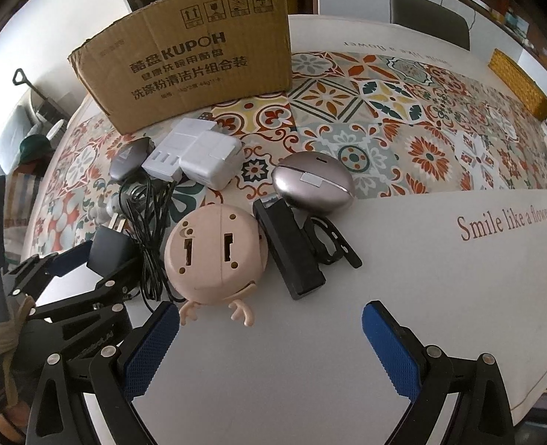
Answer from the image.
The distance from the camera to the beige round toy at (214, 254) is 13.3 cm.
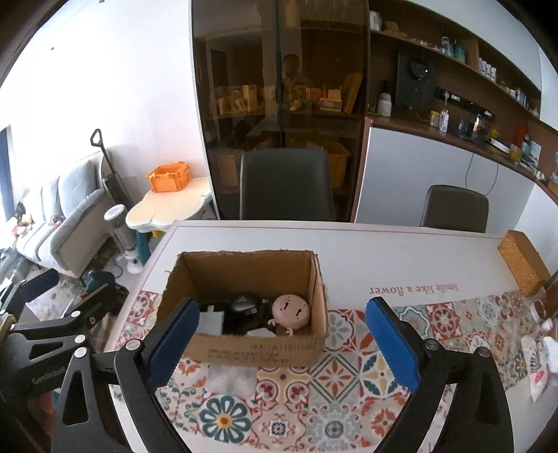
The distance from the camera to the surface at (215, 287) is 40.3 cm.
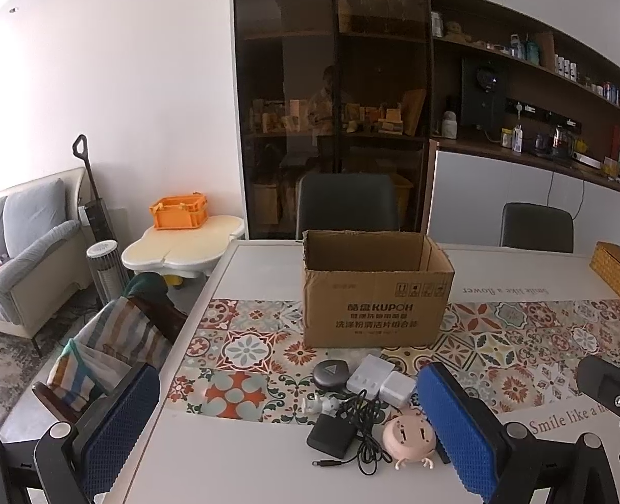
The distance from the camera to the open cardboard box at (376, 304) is 46.5 cm.
